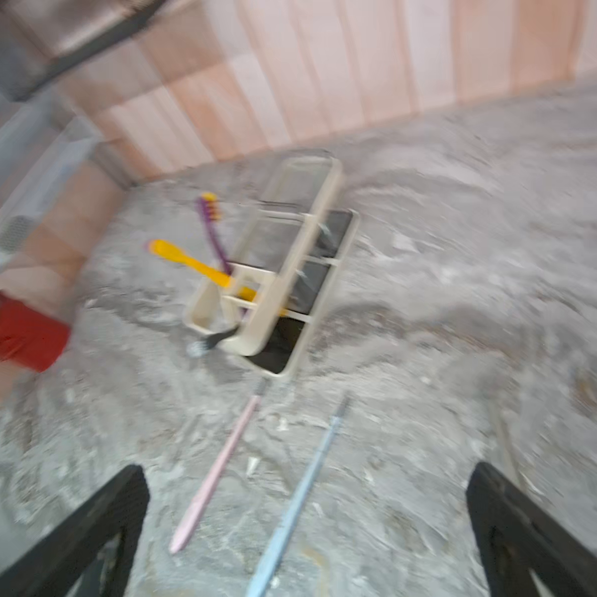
(1) Up-down offset from the TCP line to the blue toothbrush at (300, 495), per the wrist camera?
A. down by 22.3 cm B. up by 22.3 cm
Solution: A.
(2) Determine if the end effector, advanced 30 cm along its pointing direction, would still be short of the blue toothbrush at (300, 495).
A. Yes B. No
Solution: B.
(3) Looking at the gripper, is the pink toothbrush at (214, 475) off to its left or its right?
A. right B. left
Solution: B.
